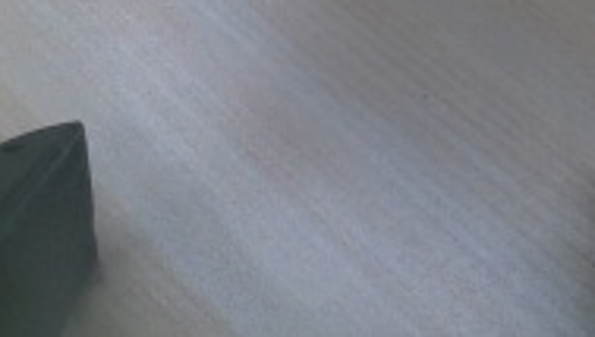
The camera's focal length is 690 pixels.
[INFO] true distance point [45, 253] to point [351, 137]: 53 millimetres
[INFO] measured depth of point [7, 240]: 69 millimetres
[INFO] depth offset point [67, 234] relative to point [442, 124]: -31 millimetres
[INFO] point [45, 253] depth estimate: 77 millimetres
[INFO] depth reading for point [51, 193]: 78 millimetres
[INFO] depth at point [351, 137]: 113 millimetres
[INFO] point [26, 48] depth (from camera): 121 millimetres
